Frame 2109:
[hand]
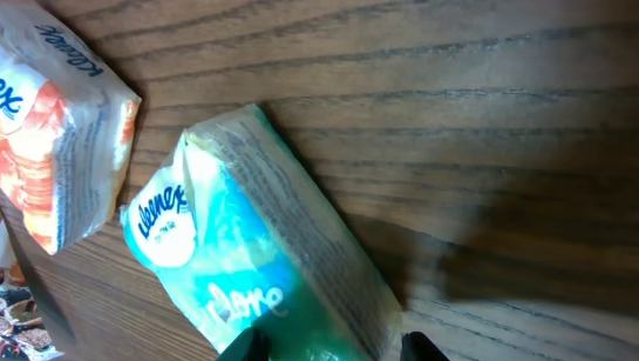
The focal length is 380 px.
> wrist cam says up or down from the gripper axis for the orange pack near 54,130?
up
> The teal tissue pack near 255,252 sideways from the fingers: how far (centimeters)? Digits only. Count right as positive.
-1.9
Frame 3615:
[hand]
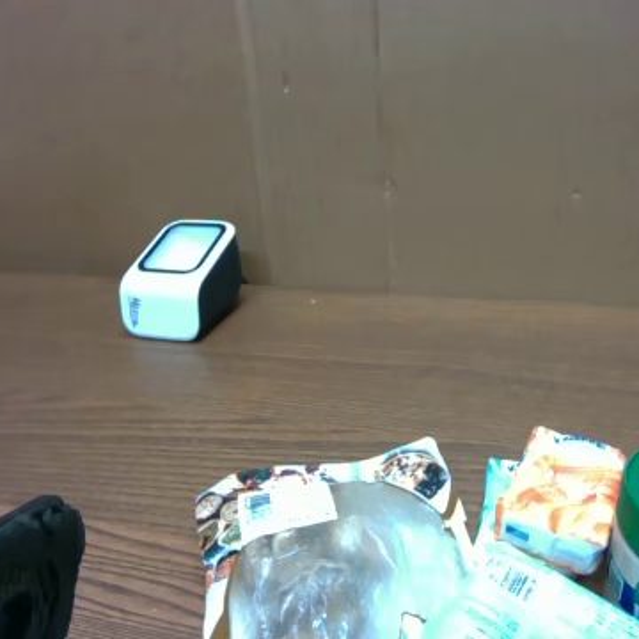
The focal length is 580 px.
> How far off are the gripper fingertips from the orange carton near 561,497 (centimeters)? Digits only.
21.9
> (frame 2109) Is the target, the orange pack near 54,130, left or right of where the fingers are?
left
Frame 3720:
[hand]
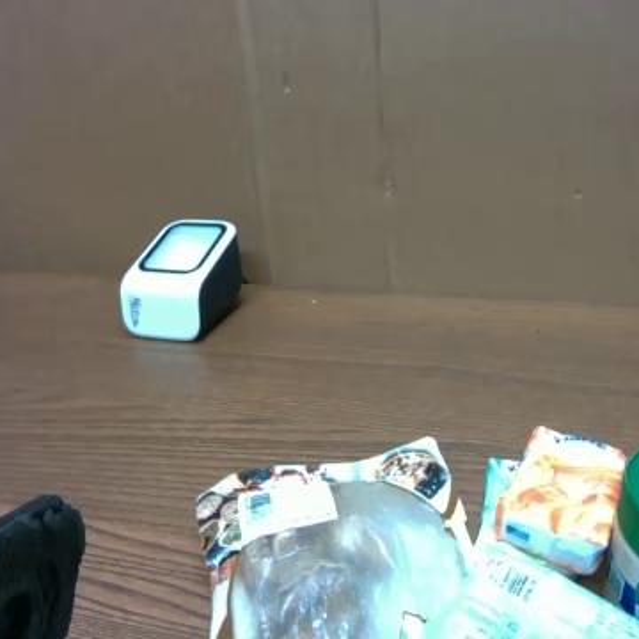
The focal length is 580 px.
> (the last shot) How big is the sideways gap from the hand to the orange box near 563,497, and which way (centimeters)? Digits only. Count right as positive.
9.1
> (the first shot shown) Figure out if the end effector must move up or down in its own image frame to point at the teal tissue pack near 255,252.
up
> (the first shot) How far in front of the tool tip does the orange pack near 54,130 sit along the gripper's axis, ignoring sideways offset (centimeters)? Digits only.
3.6
